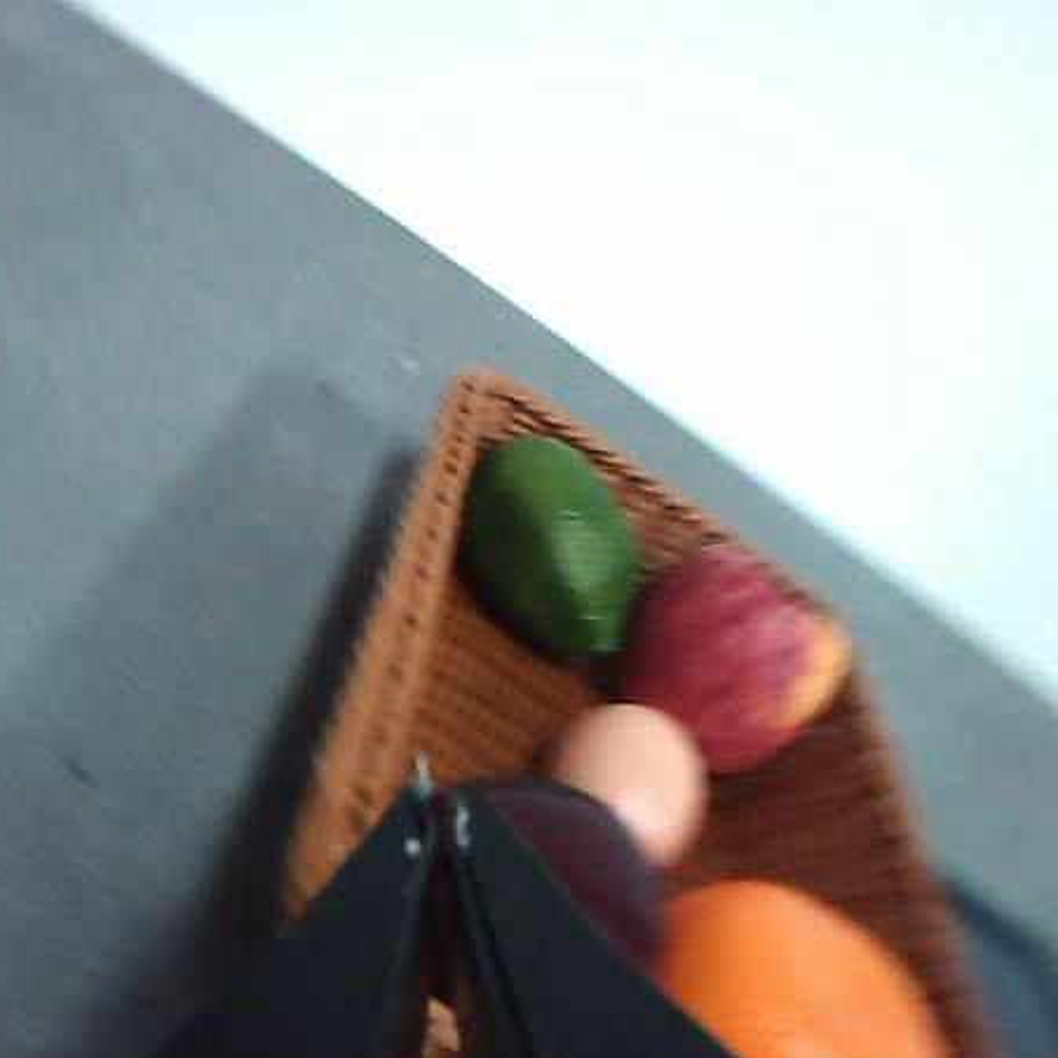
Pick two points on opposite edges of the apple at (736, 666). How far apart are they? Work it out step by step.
Physical size: about 7.0 cm
Edges: (646, 594), (808, 725)
Size in the image = sqrt((808 - 646)^2 + (725 - 594)^2) = 208 px
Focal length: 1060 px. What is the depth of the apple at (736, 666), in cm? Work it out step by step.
Distance from the camera = focal length * physical size / size in the image = 1060 * 7.0 / 208 = 35.7 cm
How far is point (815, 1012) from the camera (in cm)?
22.9
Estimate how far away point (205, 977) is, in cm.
23.0
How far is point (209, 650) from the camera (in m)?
0.302
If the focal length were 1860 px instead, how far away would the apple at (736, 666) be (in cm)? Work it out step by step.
Distance from the camera = focal length * physical size / size in the image = 1860 * 7.0 / 208 = 62.6 cm
